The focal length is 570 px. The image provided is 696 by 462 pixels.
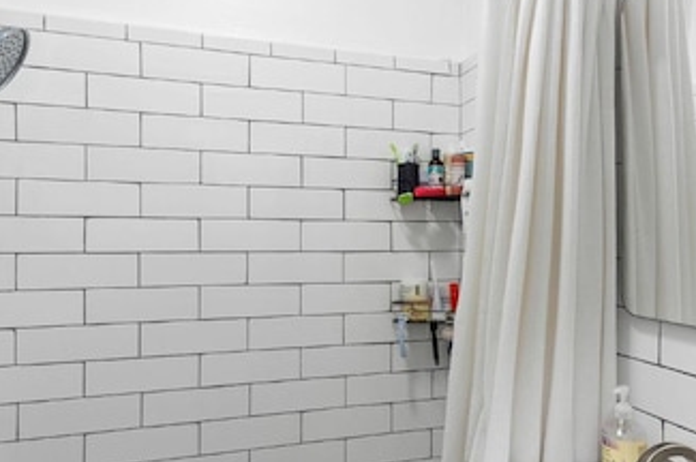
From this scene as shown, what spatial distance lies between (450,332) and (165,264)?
3.10 feet

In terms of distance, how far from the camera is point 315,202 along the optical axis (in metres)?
1.91

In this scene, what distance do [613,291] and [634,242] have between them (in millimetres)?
119

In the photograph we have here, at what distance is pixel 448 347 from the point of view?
79.3 inches

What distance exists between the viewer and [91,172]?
175 cm

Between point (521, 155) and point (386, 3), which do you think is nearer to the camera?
point (521, 155)

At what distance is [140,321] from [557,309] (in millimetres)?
1227

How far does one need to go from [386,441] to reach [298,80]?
1261 mm

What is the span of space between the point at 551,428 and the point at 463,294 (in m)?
0.34

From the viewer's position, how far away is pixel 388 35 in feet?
6.70

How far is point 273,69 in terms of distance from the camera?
1.89m

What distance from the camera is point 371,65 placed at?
198 centimetres

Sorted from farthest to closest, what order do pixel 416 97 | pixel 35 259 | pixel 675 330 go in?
1. pixel 416 97
2. pixel 35 259
3. pixel 675 330

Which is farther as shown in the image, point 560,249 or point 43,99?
point 43,99

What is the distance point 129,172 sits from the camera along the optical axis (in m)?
1.77

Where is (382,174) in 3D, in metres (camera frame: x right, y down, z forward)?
(0.13, -0.19, 1.98)

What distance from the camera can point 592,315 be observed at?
1.20 metres

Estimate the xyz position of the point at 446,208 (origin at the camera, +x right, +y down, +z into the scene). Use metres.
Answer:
(0.36, -0.08, 2.02)

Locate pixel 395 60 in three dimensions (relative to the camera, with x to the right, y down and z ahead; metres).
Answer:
(0.17, -0.59, 2.01)

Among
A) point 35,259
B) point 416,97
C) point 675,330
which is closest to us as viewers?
point 675,330

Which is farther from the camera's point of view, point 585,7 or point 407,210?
point 407,210

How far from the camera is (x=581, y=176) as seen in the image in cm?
120

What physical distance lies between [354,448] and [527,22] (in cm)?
143
